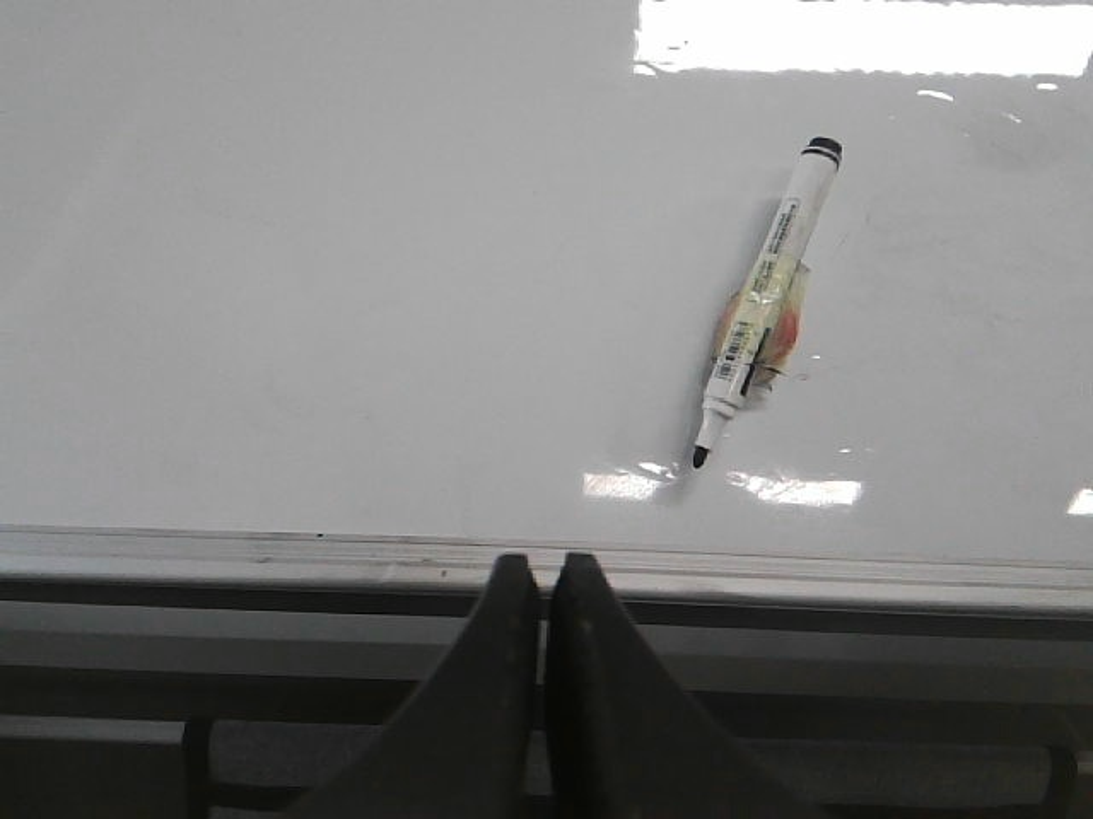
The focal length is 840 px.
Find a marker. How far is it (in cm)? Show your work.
Location: (769, 282)
Edges: (693, 465), (829, 139)
Size in the image = √((829 − 693)² + (465 − 139)²) = 353 px
Physical size ≈ 13.5 cm
Depth = focal length × physical size ÷ size in the image = 840 × 13.5 ÷ 353 = 32.1 cm
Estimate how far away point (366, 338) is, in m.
0.332
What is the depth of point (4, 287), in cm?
33.2
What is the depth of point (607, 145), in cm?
35.2
